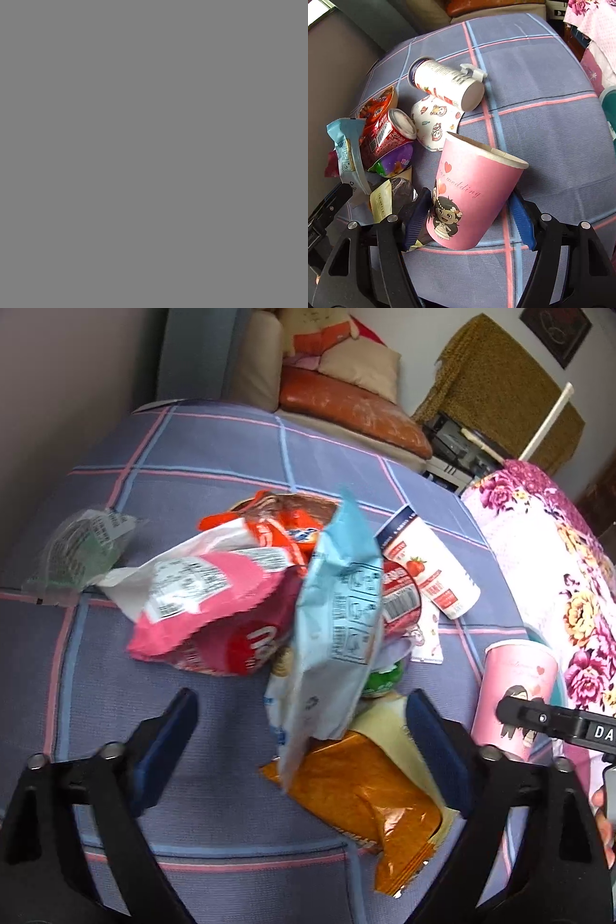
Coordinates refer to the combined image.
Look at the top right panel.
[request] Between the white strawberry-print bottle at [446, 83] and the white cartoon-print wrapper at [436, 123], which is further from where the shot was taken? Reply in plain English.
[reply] The white cartoon-print wrapper, I'd say.
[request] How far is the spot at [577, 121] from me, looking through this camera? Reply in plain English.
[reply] Estimated at 13.2 centimetres.
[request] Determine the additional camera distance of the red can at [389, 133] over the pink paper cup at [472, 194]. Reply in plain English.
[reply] by 7.8 centimetres
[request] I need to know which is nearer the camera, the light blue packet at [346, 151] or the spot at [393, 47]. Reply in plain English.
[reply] Pretty sure it's the light blue packet at [346, 151].
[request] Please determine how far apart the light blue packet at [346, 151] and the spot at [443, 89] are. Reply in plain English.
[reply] 15.2 centimetres or so.
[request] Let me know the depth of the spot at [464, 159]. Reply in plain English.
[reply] It's 8.6 centimetres away.
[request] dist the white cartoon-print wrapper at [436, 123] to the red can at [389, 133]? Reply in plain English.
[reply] It comes to 6.8 centimetres.
